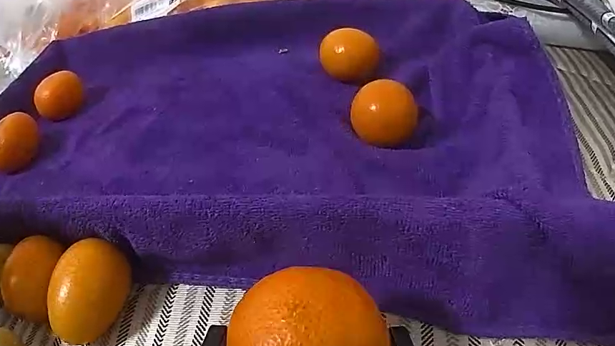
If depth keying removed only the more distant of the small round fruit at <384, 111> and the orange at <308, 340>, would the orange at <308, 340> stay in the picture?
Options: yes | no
yes
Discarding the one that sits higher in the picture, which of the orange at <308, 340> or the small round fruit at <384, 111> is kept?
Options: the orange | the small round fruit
the orange
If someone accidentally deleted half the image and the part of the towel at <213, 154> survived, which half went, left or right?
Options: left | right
right
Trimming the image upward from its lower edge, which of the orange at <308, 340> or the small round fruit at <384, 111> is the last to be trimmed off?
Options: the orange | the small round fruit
the small round fruit
